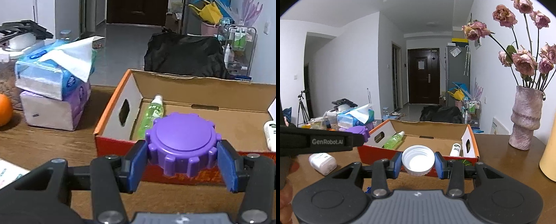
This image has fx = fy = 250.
**Question:** Can you measure the purple cap at (x=182, y=144) to the point at (x=95, y=5)?
**Answer:** Best guess: 13.2 feet.

**Question:** What's the straight distance from the point at (x=16, y=97) over to the point at (x=55, y=37)?
**Answer:** Somewhere around 7.8 feet.

**Question:** depth of the point at (x=20, y=131)
**Answer:** The camera is 1.4 feet from the point at (x=20, y=131).

**Question:** Determine the distance from the point at (x=23, y=5) to the point at (x=20, y=131).
**Answer:** Looks like 8.4 feet.

